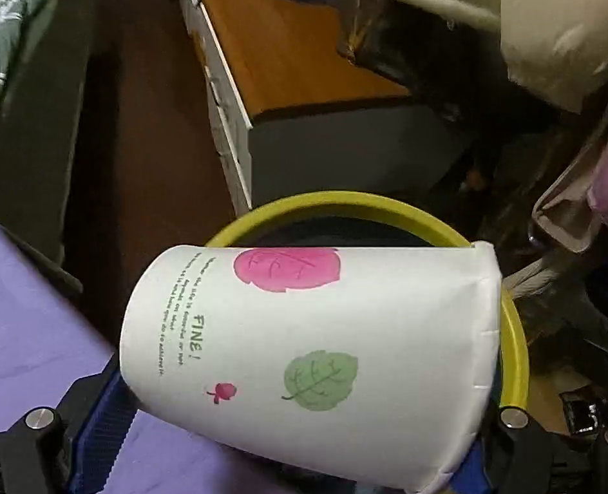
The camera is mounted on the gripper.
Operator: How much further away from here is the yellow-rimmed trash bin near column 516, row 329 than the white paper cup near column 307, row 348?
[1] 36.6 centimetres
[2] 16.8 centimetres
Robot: 2
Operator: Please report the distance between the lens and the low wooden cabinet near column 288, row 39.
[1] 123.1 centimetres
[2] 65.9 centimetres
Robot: 2
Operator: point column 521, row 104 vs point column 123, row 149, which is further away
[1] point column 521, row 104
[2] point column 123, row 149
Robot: 2
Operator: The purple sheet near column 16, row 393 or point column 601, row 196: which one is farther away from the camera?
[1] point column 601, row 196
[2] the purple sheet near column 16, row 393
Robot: 1
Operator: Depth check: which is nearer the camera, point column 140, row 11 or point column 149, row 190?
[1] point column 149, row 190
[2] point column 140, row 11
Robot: 1
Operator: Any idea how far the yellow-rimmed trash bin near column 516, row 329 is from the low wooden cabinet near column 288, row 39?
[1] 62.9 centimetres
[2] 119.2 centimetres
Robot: 1
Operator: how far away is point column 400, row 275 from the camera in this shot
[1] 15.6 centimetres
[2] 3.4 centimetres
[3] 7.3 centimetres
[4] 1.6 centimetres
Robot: 3
